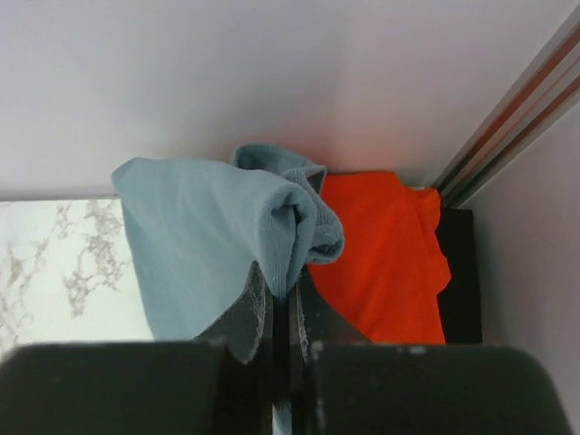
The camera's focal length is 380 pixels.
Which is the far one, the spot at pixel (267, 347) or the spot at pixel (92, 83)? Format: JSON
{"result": "spot at pixel (92, 83)"}

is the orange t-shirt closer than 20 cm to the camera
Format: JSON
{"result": false}

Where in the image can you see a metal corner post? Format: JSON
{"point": [524, 103]}

